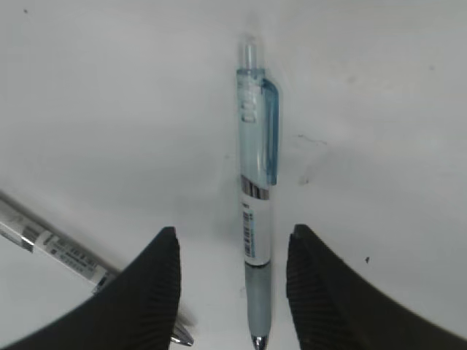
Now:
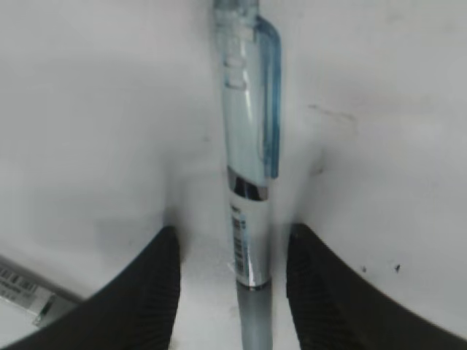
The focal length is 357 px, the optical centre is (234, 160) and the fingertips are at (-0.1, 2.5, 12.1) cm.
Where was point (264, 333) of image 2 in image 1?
[265, 304]
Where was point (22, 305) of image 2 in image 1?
[86, 277]
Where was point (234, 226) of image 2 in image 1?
[244, 218]
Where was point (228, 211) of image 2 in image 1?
[240, 206]
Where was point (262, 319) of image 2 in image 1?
[263, 294]
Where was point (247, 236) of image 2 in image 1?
[254, 225]
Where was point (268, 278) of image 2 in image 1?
[269, 259]
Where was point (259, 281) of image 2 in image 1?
[262, 261]
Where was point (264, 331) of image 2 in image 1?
[265, 302]
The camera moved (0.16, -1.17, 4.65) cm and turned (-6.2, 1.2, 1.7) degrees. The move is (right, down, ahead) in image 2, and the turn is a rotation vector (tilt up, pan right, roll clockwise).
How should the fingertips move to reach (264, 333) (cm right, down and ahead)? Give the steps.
In image 1: (265, 304)
Lens distortion: small
Without the rotation = (265, 304) rotated by (6.2, -1.2, -1.7) degrees = (260, 260)
Shift in y = 260 - 333 = -73 px
Pixels from centre = 260 - 160 = 100 px
Depth = (focal length * move down - pixels from centre * move ahead) / shift = (357 * (-1.17) - 100 * 4.65) / (-73) = (-417.69 - 465) / (-73) = -882.69 / (-73) = 12.1 cm
Right of the camera = (x - centre x) * depth / focal length = (264 - 234) * 12.1 / 357 = 1.0 cm
Down from the camera = (y - centre y) * depth / focal length = (333 - 160) * 12.1 / 357 = 5.9 cm
Offset = (right, down, depth) - fingertips = (1.0, 5.9, 12.1) - (-0.1, 2.5, 12.1) = (1.1, 3.4, 0.0) cm
Between the fingers? no
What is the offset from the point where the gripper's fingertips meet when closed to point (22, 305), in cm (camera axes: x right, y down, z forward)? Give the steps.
In image 1: (86, 277)
Lens distortion: small
Without the rotation = (86, 277) rotated by (6.2, -1.2, -1.7) degrees = (85, 241)
Shift in y = 241 - 305 = -64 px
Pixels from centre = 241 - 160 = 81 px
Depth = (focal length * move down - pixels from centre * move ahead) / shift = (357 * (-1.17) - 81 * 4.65) / (-64) = (-417.69 - 376.65) / (-64) = -794.34 / (-64) = 12.4 cm
Right of the camera = (x - centre x) * depth / focal length = (22 - 234) * 12.4 / 357 = -7.4 cm
Down from the camera = (y - centre y) * depth / focal length = (305 - 160) * 12.4 / 357 = 5.0 cm
Offset = (right, down, depth) - fingertips = (-7.4, 5.0, 12.4) - (-0.1, 2.5, 12.1) = (-7.3, 2.5, 0.3) cm
Between the fingers? no
